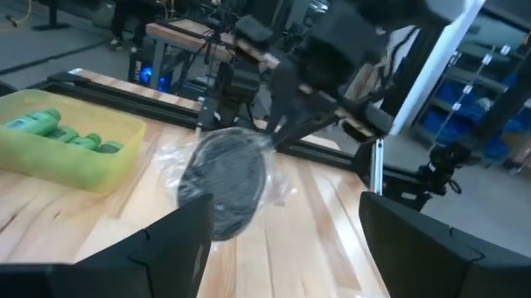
Is less or more of the green mini bottle at x=38, y=122 found on the photo's left half than on its right half? Answer: more
To get the yellow container at x=29, y=154 out of the picture by the shortest sideways route, do I slide it left or right? Answer: left
